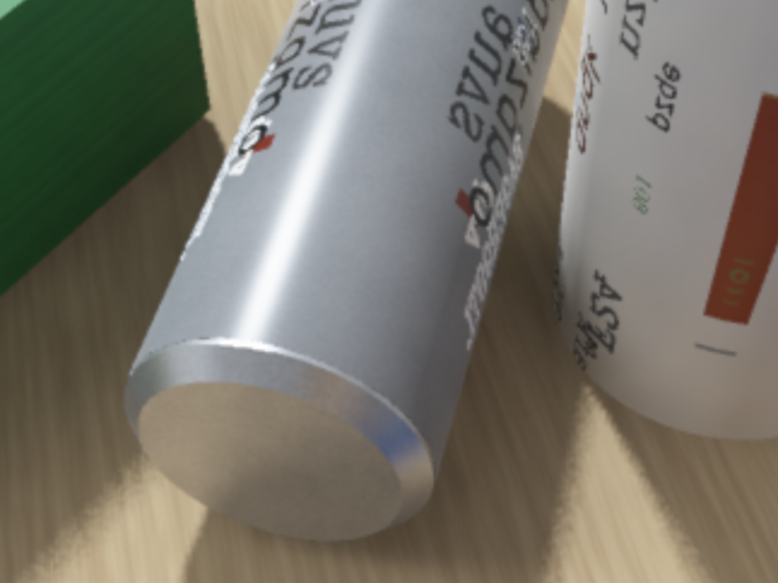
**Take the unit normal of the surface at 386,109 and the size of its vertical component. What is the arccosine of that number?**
11°

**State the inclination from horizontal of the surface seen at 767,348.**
89°

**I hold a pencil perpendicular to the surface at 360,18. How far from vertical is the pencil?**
12°

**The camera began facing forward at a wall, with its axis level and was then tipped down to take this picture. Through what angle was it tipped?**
50°

